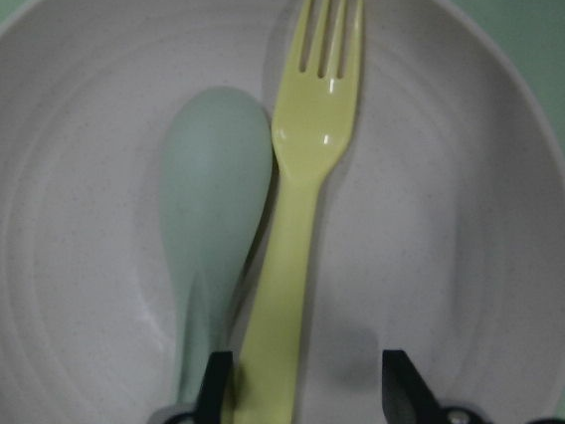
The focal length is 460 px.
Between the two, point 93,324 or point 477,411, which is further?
point 93,324

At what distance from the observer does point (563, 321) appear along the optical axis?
0.150 metres

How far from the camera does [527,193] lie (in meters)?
0.150

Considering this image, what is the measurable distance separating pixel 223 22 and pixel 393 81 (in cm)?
6.2

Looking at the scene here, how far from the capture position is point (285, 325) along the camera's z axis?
156 mm

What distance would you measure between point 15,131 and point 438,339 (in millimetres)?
163

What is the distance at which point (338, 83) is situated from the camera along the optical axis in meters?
0.156

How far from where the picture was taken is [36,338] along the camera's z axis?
0.166 meters

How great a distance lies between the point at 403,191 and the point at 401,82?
3.8cm

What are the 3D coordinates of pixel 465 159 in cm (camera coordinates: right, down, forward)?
(6.2, -1.8, 15.8)

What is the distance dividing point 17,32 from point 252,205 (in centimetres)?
9.2

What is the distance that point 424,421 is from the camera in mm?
114

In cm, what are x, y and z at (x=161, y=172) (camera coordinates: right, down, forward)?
(-4.3, -1.4, 16.2)

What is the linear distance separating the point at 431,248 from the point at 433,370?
0.143 feet

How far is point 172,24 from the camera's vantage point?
0.156m

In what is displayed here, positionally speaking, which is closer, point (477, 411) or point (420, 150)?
point (477, 411)

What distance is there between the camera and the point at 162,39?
0.157 metres

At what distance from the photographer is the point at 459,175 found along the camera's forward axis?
159mm

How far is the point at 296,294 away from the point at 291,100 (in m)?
0.065

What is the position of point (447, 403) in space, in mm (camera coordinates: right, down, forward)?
(42, 49, 119)

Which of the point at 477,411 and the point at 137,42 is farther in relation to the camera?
the point at 137,42
